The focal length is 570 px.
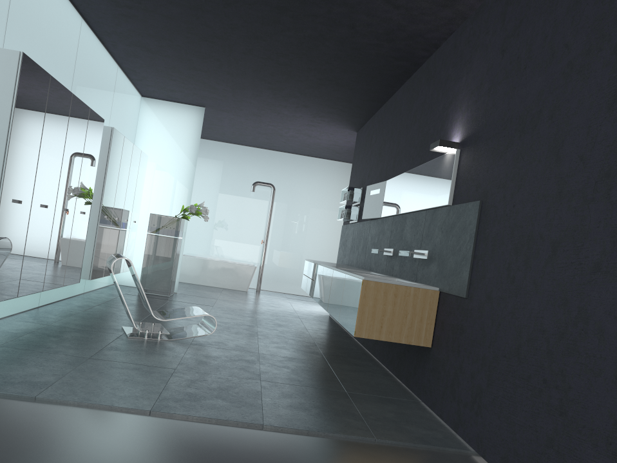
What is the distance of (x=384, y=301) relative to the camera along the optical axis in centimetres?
524

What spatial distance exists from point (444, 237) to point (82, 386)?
3.37 m

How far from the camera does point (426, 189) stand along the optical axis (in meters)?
6.16

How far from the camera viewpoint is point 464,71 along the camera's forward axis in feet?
18.5

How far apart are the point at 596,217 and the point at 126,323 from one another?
223 inches

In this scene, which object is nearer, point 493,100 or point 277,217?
point 493,100

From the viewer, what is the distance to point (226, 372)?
5.30 m

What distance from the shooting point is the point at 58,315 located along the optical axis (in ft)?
22.6

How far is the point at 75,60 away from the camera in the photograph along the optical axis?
7389 mm

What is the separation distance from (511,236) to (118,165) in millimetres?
6499

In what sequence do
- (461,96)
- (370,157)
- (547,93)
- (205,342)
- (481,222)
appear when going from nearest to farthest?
(547,93) → (481,222) → (461,96) → (205,342) → (370,157)

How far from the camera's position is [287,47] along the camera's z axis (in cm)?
740

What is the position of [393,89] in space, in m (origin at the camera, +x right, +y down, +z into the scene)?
(1.25, -2.09, 8.54)

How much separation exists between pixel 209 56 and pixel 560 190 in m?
6.05

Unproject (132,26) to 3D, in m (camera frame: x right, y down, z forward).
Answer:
(-2.28, -2.67, 7.47)

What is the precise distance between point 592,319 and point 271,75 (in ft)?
22.1

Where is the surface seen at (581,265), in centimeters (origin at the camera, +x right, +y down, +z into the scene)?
(149, 19, 314)

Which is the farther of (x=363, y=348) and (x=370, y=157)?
(x=370, y=157)

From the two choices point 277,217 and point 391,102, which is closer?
point 391,102

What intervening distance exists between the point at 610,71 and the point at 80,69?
659cm

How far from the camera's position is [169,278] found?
10.6 meters

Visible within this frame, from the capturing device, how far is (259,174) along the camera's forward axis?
15.4 metres

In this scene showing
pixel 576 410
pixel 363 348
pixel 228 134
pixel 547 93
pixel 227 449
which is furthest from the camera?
pixel 228 134
